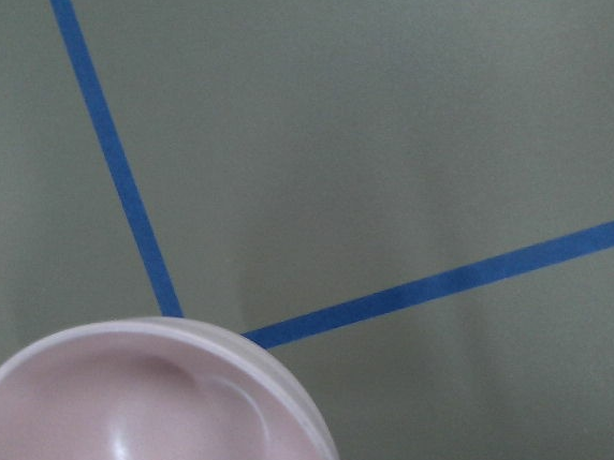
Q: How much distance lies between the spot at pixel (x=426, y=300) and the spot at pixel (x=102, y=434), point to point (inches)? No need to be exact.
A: 6 in.
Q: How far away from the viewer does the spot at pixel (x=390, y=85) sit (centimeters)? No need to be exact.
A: 20 cm.
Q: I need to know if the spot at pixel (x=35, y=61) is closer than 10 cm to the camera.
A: No.
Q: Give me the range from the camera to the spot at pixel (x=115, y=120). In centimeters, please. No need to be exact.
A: 22 cm.
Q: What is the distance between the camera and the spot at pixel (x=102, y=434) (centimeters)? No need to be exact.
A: 20 cm.
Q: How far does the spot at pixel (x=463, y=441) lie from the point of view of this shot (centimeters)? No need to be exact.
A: 21 cm.
